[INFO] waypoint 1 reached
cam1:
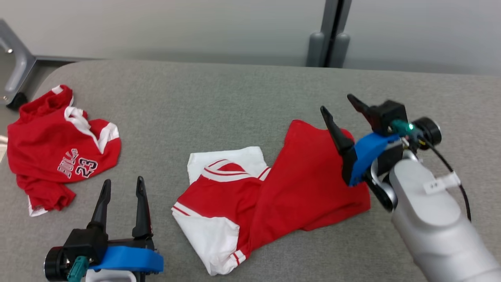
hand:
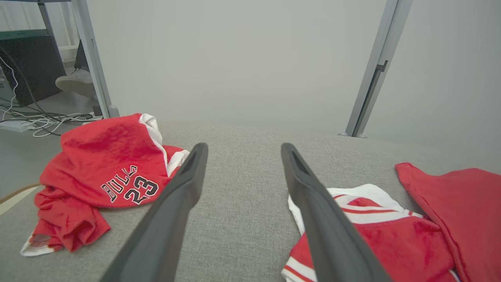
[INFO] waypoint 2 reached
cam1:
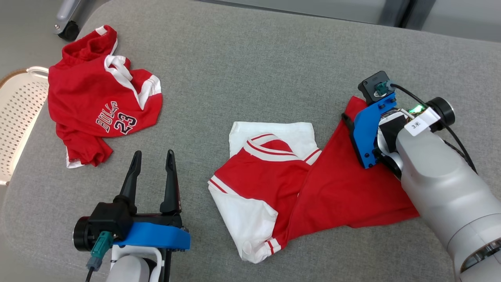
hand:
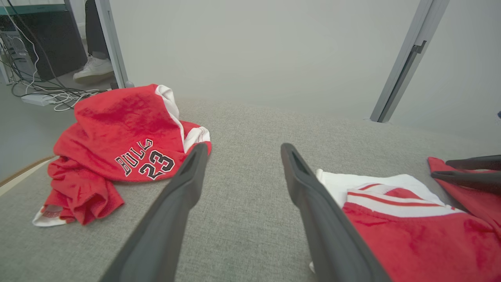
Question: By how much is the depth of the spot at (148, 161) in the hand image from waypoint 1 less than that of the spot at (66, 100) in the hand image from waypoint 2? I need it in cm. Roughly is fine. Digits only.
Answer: 86

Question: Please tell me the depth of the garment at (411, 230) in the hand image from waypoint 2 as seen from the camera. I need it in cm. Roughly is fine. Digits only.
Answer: 15

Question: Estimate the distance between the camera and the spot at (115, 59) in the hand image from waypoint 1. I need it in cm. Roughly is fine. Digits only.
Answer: 71

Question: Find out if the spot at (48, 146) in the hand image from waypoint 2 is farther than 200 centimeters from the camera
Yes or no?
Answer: No

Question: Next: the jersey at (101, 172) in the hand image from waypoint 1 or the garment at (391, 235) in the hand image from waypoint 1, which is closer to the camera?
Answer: garment

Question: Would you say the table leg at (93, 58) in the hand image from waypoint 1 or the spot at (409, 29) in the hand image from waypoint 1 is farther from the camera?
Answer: table leg at (93, 58) in the hand image from waypoint 1

